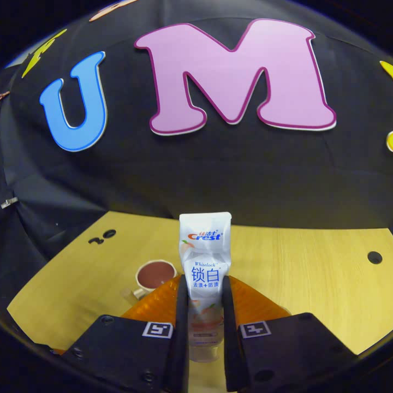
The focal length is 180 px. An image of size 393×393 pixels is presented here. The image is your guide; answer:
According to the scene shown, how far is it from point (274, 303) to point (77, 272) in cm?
53.3

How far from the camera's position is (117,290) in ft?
1.083

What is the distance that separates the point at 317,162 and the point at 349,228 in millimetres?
294

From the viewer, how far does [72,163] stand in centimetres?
47.5

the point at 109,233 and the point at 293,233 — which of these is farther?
the point at 109,233

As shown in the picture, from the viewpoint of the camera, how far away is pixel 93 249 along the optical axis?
1.587ft

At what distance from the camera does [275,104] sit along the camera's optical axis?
249 mm

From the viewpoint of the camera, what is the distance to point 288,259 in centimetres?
36.2

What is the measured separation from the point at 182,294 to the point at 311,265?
373 mm

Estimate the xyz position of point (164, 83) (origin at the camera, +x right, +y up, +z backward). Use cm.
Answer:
(-6.3, 24.6, -26.5)

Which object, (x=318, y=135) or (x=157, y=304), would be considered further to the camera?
(x=318, y=135)

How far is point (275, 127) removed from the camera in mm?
278

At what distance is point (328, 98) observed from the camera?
0.201 metres

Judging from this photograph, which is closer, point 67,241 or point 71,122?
point 71,122

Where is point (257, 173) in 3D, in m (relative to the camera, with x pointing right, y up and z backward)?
(0.132, 0.057, -0.364)

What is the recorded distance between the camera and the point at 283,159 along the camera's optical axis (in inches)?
12.62

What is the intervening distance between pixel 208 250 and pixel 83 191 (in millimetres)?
640

